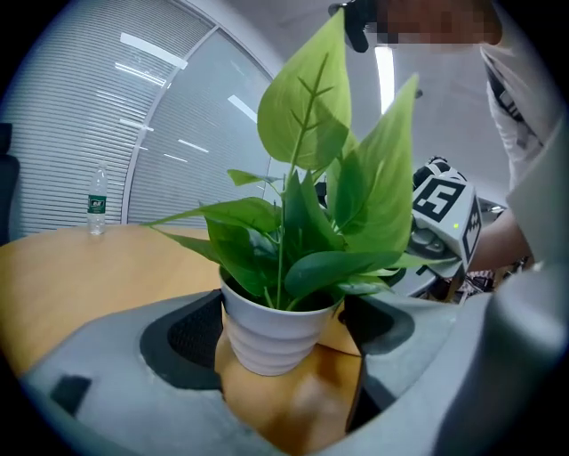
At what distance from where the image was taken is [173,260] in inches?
10.47

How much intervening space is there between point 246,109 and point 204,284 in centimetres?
135.4

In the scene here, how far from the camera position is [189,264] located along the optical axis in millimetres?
278

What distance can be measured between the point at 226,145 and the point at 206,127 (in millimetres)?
198

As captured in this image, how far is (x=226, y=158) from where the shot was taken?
915 millimetres

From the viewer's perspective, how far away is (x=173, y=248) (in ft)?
1.075

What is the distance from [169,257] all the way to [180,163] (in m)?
0.702

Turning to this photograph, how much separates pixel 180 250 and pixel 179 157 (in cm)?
67.5

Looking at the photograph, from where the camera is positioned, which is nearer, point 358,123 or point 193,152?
point 193,152

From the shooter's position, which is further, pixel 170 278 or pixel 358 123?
pixel 358 123

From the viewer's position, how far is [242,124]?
94.9 centimetres

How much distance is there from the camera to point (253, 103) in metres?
0.975

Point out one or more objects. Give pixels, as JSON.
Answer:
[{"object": "small water bottle", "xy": [97, 213]}, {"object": "ribbed white flower pot", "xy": [271, 334]}]

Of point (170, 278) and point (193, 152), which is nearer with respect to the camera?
point (170, 278)

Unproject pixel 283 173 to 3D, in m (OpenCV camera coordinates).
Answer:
(-0.034, -0.635, 1.550)

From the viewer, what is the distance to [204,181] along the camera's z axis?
82.0 cm

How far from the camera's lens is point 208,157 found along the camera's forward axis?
2.623 feet

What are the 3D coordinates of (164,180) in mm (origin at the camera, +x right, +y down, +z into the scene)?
(-707, -265, 598)
